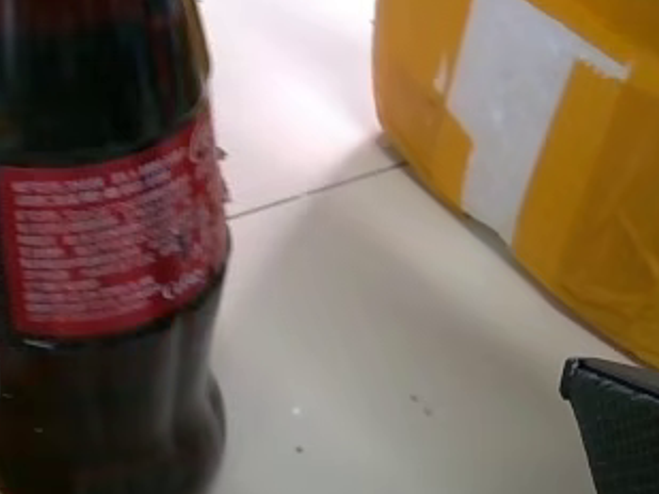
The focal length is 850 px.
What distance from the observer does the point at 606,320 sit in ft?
0.814

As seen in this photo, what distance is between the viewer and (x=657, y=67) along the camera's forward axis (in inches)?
7.99

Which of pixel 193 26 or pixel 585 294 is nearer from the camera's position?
pixel 193 26

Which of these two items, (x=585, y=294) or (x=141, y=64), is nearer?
(x=141, y=64)

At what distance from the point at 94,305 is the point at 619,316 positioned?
0.161 metres

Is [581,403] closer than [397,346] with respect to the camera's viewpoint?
Yes

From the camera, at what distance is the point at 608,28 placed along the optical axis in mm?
209

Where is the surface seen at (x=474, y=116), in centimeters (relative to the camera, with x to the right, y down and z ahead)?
(4.1, -3.8, 25.8)

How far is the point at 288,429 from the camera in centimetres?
22.1

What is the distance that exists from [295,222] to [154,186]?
156mm

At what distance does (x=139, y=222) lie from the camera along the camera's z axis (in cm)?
13.0

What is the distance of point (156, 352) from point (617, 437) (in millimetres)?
80

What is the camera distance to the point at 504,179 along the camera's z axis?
0.258 meters

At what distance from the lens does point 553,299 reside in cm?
26.7

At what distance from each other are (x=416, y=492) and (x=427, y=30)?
136 mm

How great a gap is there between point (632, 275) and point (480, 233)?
62 mm

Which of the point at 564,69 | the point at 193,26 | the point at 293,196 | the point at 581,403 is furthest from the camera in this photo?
the point at 293,196

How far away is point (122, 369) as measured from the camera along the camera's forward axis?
5.69 inches

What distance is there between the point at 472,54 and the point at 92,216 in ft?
0.503

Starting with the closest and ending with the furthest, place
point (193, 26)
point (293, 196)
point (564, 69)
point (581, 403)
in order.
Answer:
point (581, 403) < point (193, 26) < point (564, 69) < point (293, 196)

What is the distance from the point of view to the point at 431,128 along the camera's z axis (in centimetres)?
27.9

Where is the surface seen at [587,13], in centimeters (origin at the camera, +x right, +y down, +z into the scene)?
(6.0, -5.4, 21.3)

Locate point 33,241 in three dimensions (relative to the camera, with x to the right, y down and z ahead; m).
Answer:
(-0.046, -0.001, 0.126)
